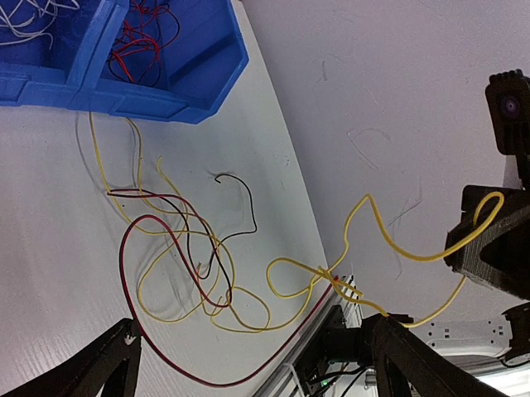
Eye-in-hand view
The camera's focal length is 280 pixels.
Q1. Would shoving the end blue plastic bin seen at (43, 74) leftward bring it closer to the middle of the picture?
[A] no [B] yes
A1. A

Q2. Dragging the end blue plastic bin seen at (43, 74) to the left in the image: toward the centre or away from the centre?
[A] toward the centre [B] away from the centre
A2. B

